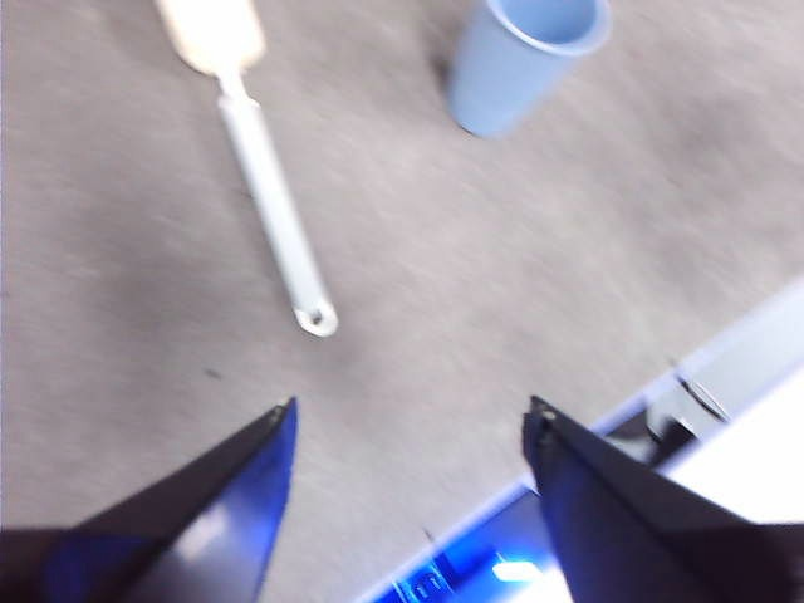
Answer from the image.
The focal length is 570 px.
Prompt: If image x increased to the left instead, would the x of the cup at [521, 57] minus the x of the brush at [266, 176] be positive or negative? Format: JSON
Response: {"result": "negative"}

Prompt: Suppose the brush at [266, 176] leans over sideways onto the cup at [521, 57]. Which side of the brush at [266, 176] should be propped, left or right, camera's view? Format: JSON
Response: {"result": "right"}

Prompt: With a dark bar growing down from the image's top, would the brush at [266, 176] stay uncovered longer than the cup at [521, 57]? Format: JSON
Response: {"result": "yes"}

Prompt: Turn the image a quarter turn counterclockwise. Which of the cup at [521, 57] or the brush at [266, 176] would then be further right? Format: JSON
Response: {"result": "the brush"}

